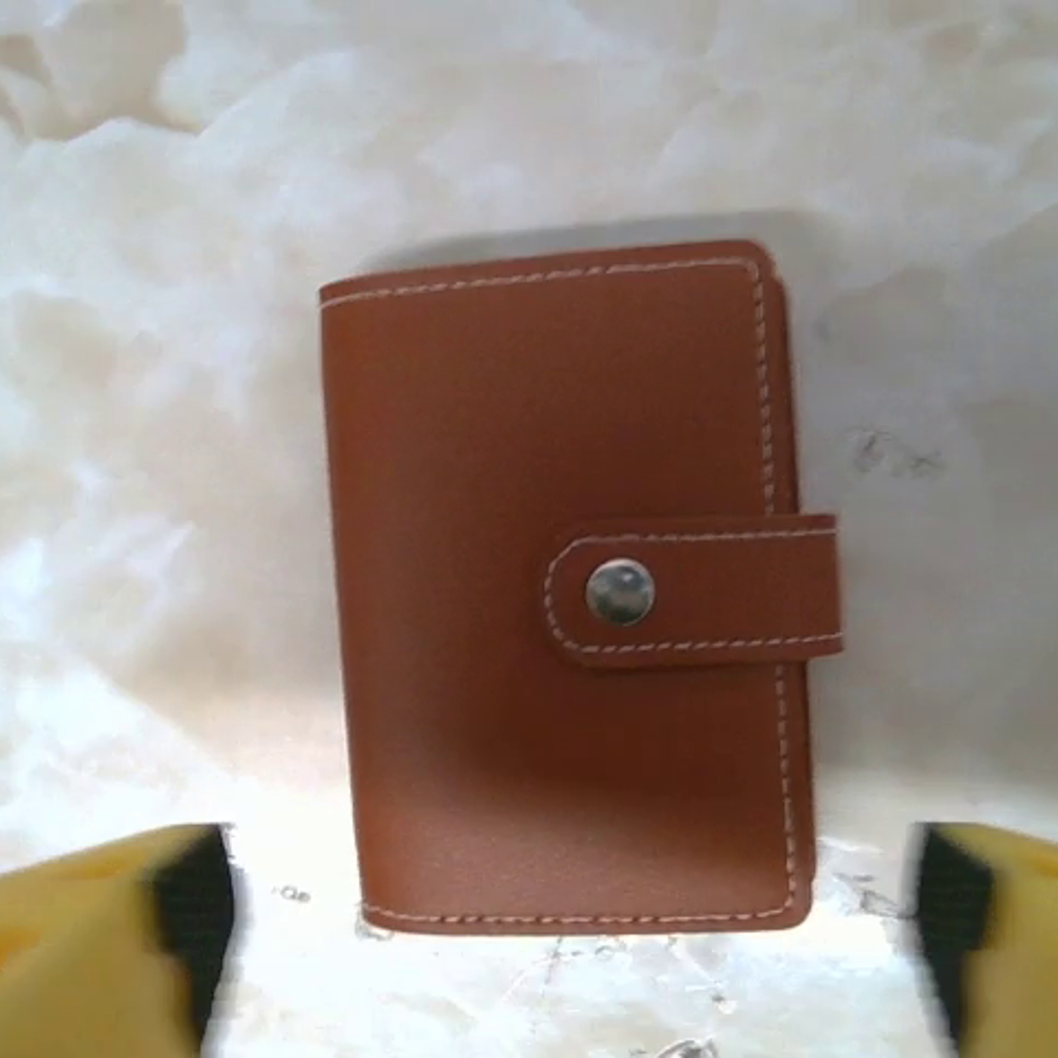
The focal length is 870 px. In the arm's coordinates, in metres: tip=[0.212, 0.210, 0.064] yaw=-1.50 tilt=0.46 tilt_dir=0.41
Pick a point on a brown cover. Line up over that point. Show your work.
Brown cover: pixel (543, 417)
Spot straight below the gripper: (616, 769)
Error right in the image: about -0.010 m
Error up in the image: about 0.053 m
Image right, in the arm's axes = (cos(yaw), sin(yaw)) = (cos(-1.50), sin(-1.50)) = (0.071, -0.997)
Image up, in the arm's axes = (-sin(yaw), cos(yaw)) = (0.997, 0.071)
Move = error right * image right + error up * image up = -0.010 * (0.071, -0.997) + 0.053 * (0.997, 0.071) = (0.052, 0.014) m
Goal = tip + move = (0.212, 0.210) + (0.052, 0.014) = (0.264, 0.224) m
Length of the move = sqrt(0.052^2 + 0.014^2) = 0.054 m
Already lined up (within 0.02 m)? 0.054 >= 0.02, so no
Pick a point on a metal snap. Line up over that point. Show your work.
Metal snap: pixel (622, 585)
Spot straight below the gripper: (616, 769)
Error right in the image: about 0.002 m
Error up in the image: about 0.028 m
Image right, in the arm's axes = (cos(yaw), sin(yaw)) = (cos(-1.50), sin(-1.50)) = (0.071, -0.997)
Image up, in the arm's axes = (-sin(yaw), cos(yaw)) = (0.997, 0.071)
Move = error right * image right + error up * image up = 0.002 * (0.071, -0.997) + 0.028 * (0.997, 0.071) = (0.028, 0.000) m
Goal = tip + move = (0.212, 0.210) + (0.028, 0.000) = (0.240, 0.210) m
Length of the move = sqrt(0.028^2 + 0.000^2) = 0.028 m
Already lined up (within 0.02 m)? 0.028 >= 0.02, so no
